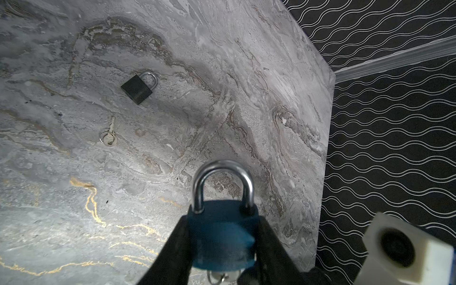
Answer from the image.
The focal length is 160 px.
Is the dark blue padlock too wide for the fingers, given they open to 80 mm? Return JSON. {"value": false}
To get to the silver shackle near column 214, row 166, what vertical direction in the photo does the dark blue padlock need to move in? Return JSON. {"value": "up"}
